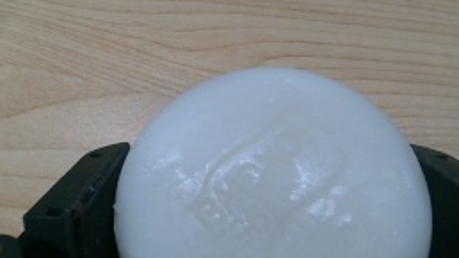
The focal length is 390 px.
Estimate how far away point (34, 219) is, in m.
0.065
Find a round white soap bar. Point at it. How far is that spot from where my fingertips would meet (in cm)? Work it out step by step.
Where the fingertips would meet: pixel (261, 177), depth: about 11.2 cm
Round white soap bar: pixel (274, 203), depth: about 6.9 cm
Forward = object depth - fingertip depth = 6.9 - 11.2 = -4.3 cm
Right of the fingertips: about -0.1 cm
Down from the fingertips: about 0.2 cm
Distance = sqrt(forward^2 + right^2 + down^2) = sqrt((-4.3)^2 + (-0.1)^2 + 0.2^2) = 4.3 cm
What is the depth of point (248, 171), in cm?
7.2
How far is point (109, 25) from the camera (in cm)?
14.9
